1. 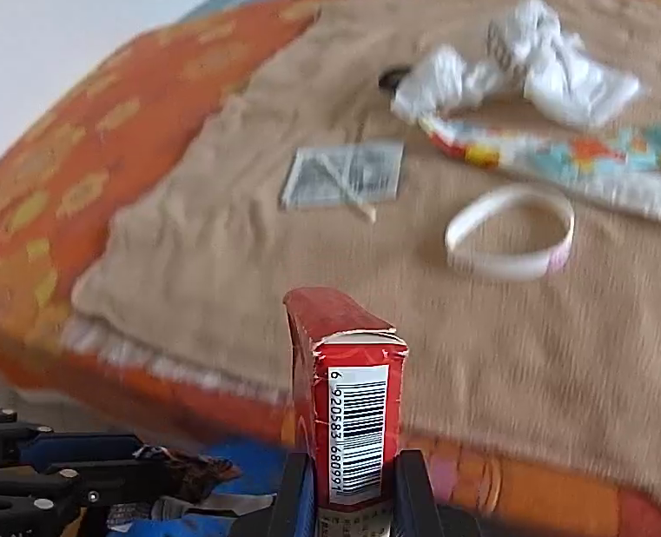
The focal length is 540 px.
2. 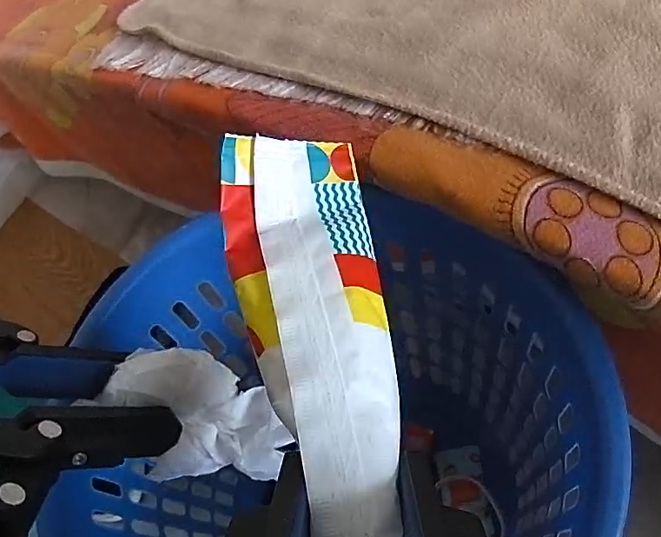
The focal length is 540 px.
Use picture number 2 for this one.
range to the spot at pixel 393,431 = 0.11 m
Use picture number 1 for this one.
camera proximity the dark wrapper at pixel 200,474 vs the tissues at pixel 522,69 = The dark wrapper
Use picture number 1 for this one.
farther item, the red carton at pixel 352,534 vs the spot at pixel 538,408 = The spot at pixel 538,408
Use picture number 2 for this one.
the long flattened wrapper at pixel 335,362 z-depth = 0.12 m
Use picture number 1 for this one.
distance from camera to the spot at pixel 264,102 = 0.47 m
